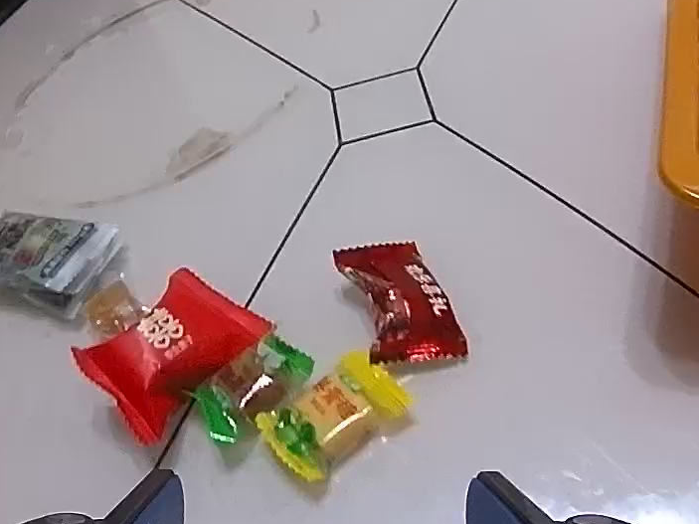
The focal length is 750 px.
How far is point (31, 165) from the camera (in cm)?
41.0
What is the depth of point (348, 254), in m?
0.276
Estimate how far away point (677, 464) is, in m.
0.210
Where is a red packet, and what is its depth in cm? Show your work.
Position in the image: (195, 331)
Edges: (113, 396), (219, 293)
Apparent size = sqrt((219 - 113)**2 + (396 - 293)**2) = 148 px
Physical size ~ 5.6 cm
Distance from the camera = focal length * physical size / apparent size = 750 * 5.6 / 148 = 28.4 cm
